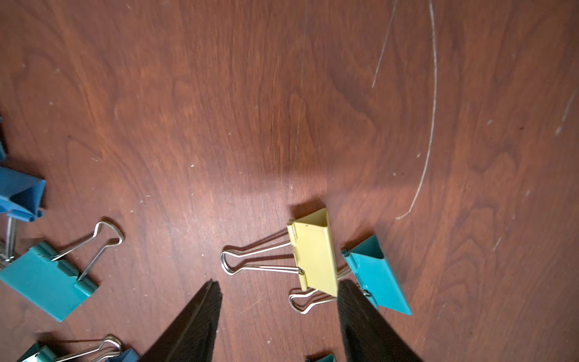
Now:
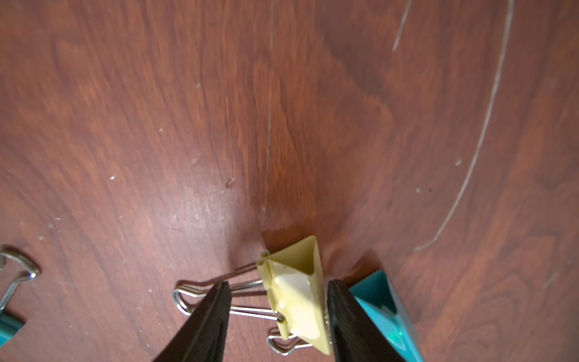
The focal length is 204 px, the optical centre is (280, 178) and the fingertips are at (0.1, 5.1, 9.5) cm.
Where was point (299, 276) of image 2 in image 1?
[317, 230]
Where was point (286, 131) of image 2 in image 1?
[308, 135]
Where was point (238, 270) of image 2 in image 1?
[270, 236]
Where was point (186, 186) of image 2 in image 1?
[240, 172]
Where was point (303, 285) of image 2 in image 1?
[320, 237]
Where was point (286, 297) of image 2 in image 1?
[307, 250]
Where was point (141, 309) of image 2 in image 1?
[193, 272]
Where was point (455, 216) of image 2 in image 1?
[421, 193]
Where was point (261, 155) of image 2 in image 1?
[292, 150]
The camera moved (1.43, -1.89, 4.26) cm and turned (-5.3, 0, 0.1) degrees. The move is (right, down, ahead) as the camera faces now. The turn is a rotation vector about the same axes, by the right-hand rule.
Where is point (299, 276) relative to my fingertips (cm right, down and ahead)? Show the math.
Same point in image 1: (317, 230)
Lens distortion: small
Without the rotation = (317, 230) rotated by (5.3, 0, -0.1) degrees = (316, 210)
Disparity in y = 210 − 276 = -66 px
Pixels from centre = 210 − 178 = 32 px
Depth = (focal length × move down − pixels from centre × move ahead) ÷ disparity = (204 × (-1.89) − 32 × 4.26) ÷ (-66) = (-385.56 − 136.32) ÷ (-66) = -521.88 ÷ (-66) = 7.9 cm
Right of the camera ≈ 0.7 cm
Down from the camera ≈ 3.6 cm
Offset = (right, down, depth) − fingertips = (0.7, 3.6, 7.9) − (0.1, 5.1, 9.5) = (0.6, -1.5, -1.6) cm
Between the fingers? no
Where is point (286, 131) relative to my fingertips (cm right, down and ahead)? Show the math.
Same point in image 1: (308, 135)
Lens distortion: small
Without the rotation = (308, 135) rotated by (5.3, 0, -0.1) degrees = (309, 115)
Disparity in x = 309 − 286 = 23 px
Pixels from centre = 309 − 280 = 29 px
Depth = (focal length × move right − pixels from centre × move ahead) ÷ disparity = (204 × 1.43 − 29 × 4.26) ÷ 23 = (291.72 − 123.54) ÷ 23 = 168.18 ÷ 23 = 7.3 cm
Right of the camera ≈ 0.2 cm
Down from the camera ≈ -1.5 cm
Offset = (right, down, depth) − fingertips = (0.2, -1.5, 7.3) − (0.1, 5.1, 9.5) = (0.1, -6.6, -2.2) cm
Between the fingers? no
